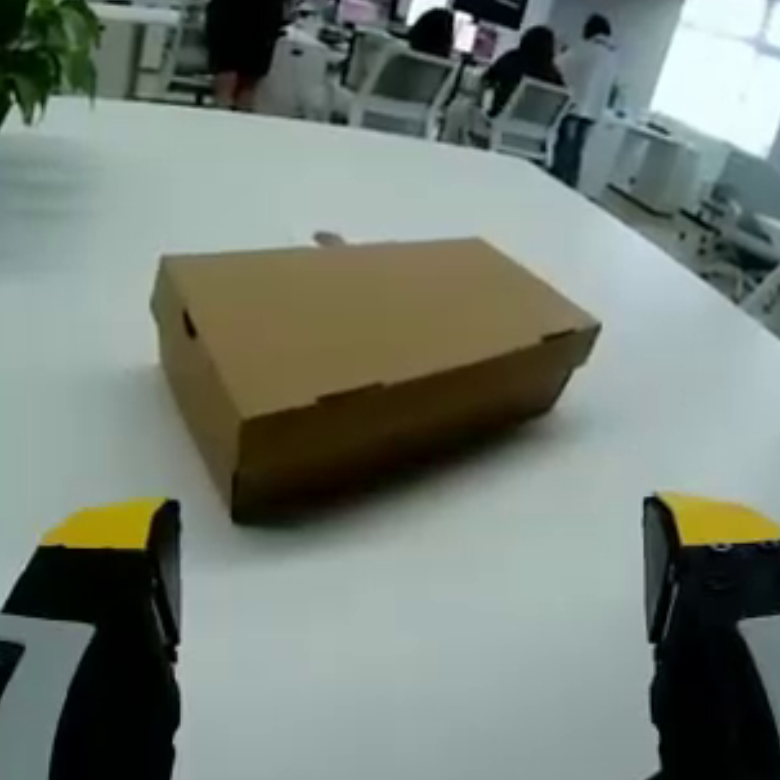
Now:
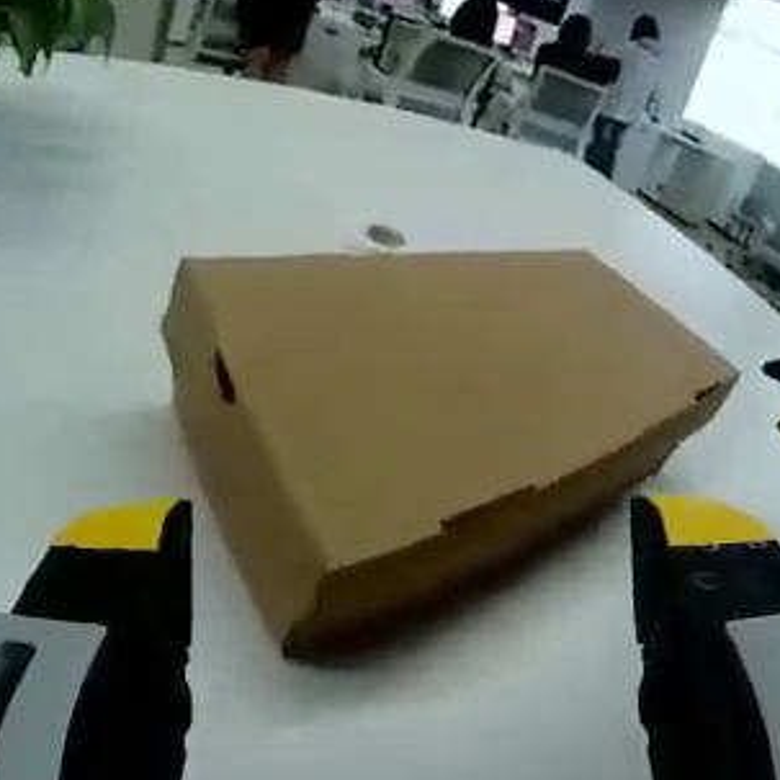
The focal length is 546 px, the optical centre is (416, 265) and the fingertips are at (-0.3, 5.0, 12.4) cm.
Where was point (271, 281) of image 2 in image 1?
[228, 266]
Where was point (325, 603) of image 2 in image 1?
[251, 451]
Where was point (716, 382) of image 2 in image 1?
[571, 329]
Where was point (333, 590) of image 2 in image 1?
[254, 439]
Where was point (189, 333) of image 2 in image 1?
[167, 306]
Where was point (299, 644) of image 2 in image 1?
[246, 504]
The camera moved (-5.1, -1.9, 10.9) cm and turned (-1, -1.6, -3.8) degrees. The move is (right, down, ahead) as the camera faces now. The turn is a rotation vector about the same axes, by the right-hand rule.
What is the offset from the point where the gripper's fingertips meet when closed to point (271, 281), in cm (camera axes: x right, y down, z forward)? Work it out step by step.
Same point in image 1: (228, 266)
Lens distortion: small
Corrected for the turn = (228, 266) rotated by (1, 1.6, 3.8) degrees = (245, 245)
Disparity in y = 245 - 281 = -36 px
Pixels from centre = 245 - 265 = -20 px
Depth = (focal length * move down - pixels from centre * move ahead) / disparity = (546 * (-1.9) - (-20) * 10.9) / (-36) = (-1037.4 - (-218)) / (-36) = -819.4 / (-36) = 22.8 cm
Right of the camera = (x - centre x) * depth / focal length = (271 - 416) * 22.8 / 546 = -6.1 cm
Down from the camera = (y - centre y) * depth / focal length = (281 - 265) * 22.8 / 546 = 0.7 cm
From the fingertips = (right, down, depth) - fingertips = (-6.1, 0.7, 22.8) - (-0.3, 5.0, 12.4) = (-5.8, -4.3, 10.4) cm
Between the fingers? no
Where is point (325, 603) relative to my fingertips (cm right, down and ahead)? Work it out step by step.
Same point in image 1: (251, 451)
Lens distortion: too large to triangulate
Estimated depth ≈ 14.1 cm
Right of the camera ≈ -2.8 cm
Down from the camera ≈ 10.3 cm
From the fingertips = (right, down, depth) - fingertips = (-2.8, 10.3, 14.1) - (-0.3, 5.0, 12.4) = (-2.5, 5.3, 1.7) cm
Between the fingers? no
